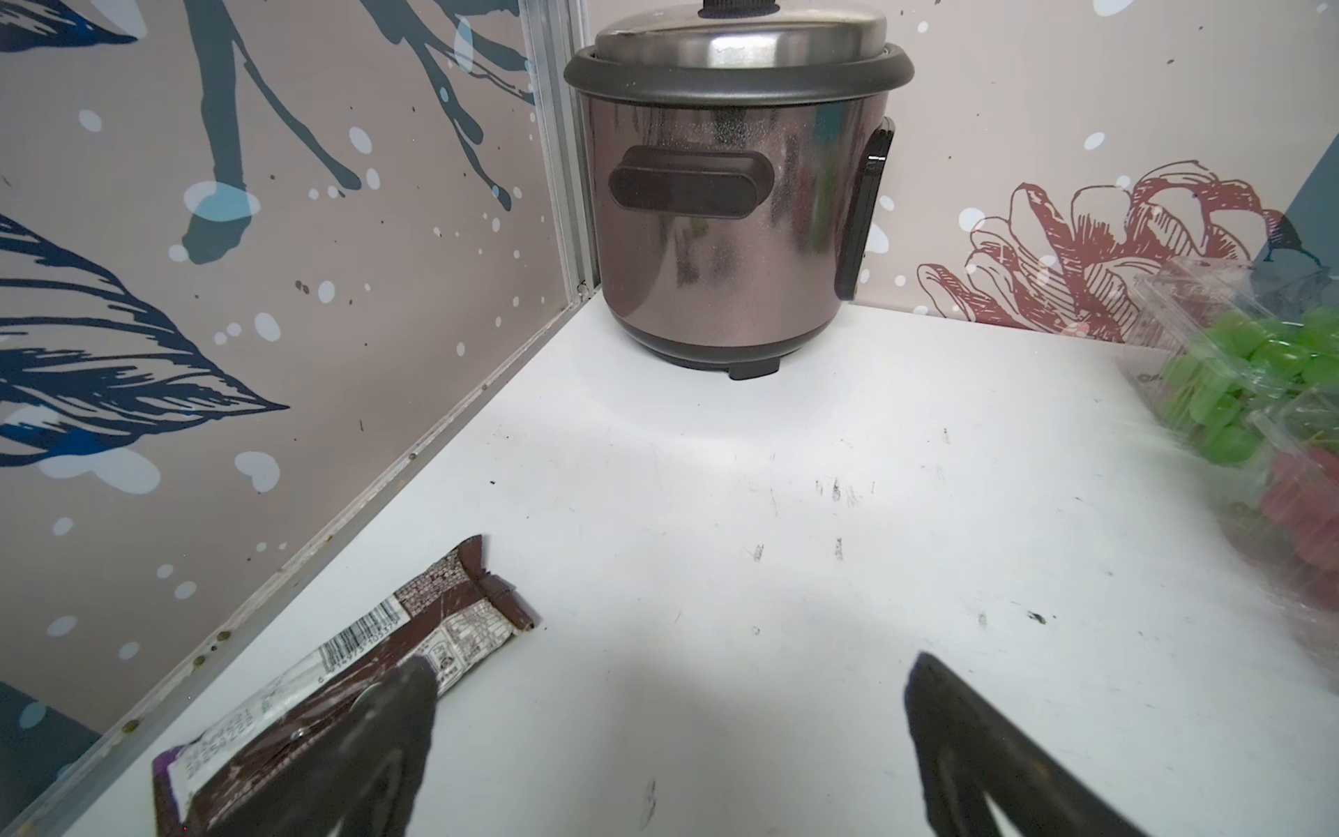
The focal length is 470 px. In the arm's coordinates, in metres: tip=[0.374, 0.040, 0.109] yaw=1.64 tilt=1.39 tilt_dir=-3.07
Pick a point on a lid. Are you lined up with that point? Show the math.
Lid: at (722, 33)
Where the gripper would land, going straight down: (671, 830)
Offset right in the image: about 0.028 m
Offset up in the image: about 0.230 m
Image right, in the arm's axes = (cos(yaw), sin(yaw)) = (cos(1.64), sin(1.64)) = (-0.069, 0.998)
Image up, in the arm's axes = (-sin(yaw), cos(yaw)) = (-0.998, -0.069)
Move = offset right * image right + offset up * image up = 0.028 * (-0.069, 0.998) + 0.230 * (-0.998, -0.069) = (-0.231, 0.012) m
Goal = tip + move = (0.374, 0.040) + (-0.231, 0.012) = (0.143, 0.052) m
Distance to move = sqrt((-0.231)^2 + 0.012^2) = 0.231 m
Lined up (within 0.02 m)? 0.231 >= 0.02, so no
